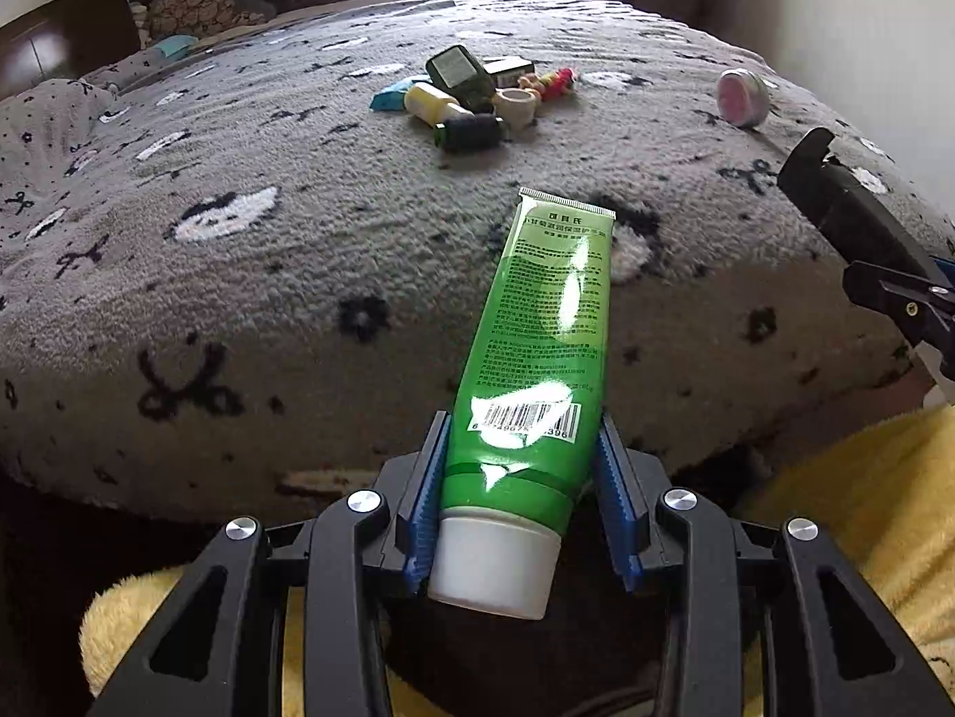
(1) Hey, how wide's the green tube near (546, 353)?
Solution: 1.5 inches
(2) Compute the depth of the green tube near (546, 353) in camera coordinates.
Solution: 4.7 inches
